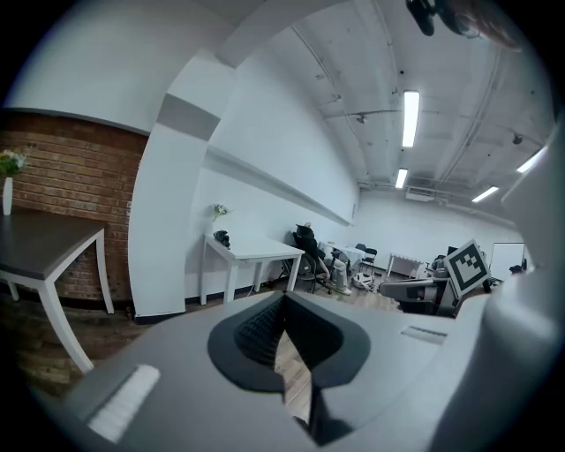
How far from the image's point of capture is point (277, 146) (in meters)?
1.393

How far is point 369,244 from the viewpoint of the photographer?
14.438 ft

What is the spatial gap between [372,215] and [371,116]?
3.624 m

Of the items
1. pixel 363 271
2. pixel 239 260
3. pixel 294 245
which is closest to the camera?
pixel 239 260

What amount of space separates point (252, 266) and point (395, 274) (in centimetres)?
472.2

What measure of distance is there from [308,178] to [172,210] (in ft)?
5.793

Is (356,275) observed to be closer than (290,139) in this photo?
No

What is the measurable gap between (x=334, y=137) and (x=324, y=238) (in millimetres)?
2338

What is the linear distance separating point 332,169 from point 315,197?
0.922 m

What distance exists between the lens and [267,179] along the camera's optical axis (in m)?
1.564

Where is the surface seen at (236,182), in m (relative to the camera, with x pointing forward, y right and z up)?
(1.276, -0.464, 0.438)

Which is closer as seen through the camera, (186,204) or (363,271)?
(186,204)

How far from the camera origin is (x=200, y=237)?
1.098 m

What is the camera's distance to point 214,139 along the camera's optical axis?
89.3cm

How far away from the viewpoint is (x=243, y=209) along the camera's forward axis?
4.568 feet

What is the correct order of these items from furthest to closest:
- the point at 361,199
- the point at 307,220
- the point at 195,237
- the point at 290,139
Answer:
the point at 361,199, the point at 307,220, the point at 290,139, the point at 195,237

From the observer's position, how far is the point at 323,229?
297.8 centimetres

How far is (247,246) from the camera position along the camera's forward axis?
40.14 inches

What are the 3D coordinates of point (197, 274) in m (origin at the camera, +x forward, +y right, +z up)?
(1.104, -0.806, -0.466)

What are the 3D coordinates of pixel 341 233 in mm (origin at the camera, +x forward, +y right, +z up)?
(4090, 1916, -264)

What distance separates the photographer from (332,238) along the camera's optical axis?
3514 mm

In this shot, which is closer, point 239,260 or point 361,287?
point 239,260

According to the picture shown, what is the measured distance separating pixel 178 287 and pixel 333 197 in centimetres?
296.1
